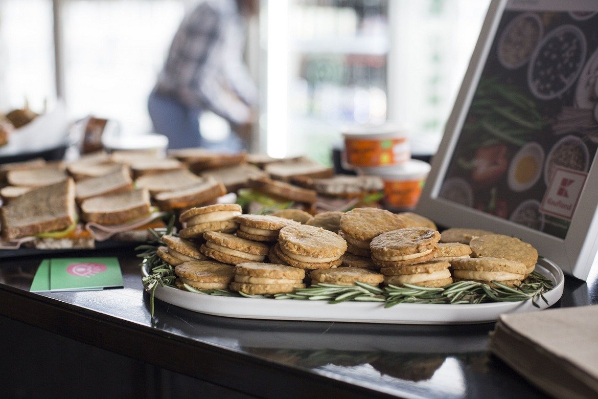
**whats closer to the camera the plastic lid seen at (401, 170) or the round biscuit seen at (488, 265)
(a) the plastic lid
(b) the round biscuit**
(b) the round biscuit

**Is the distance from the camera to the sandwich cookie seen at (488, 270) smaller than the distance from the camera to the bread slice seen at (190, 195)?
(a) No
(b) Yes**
(b) Yes

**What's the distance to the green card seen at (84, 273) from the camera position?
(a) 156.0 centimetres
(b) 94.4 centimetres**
(b) 94.4 centimetres

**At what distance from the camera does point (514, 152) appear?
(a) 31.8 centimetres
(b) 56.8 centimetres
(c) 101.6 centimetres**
(c) 101.6 centimetres

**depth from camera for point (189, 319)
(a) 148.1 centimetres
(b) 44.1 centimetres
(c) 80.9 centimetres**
(c) 80.9 centimetres

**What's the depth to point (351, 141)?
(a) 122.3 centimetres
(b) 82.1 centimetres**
(a) 122.3 centimetres

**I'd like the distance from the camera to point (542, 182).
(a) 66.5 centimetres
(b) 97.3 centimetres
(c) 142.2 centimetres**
(b) 97.3 centimetres

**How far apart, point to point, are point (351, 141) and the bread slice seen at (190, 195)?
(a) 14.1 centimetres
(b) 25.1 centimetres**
(b) 25.1 centimetres

